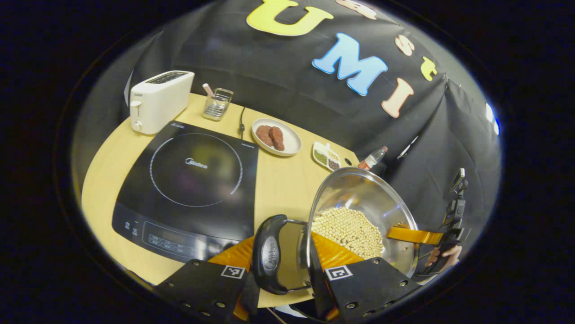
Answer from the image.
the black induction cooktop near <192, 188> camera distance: 22.5 cm
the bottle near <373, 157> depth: 64.4 cm
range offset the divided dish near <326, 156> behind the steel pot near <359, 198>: 39.2 cm
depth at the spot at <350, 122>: 77.5 cm
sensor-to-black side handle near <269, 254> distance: 8.1 cm
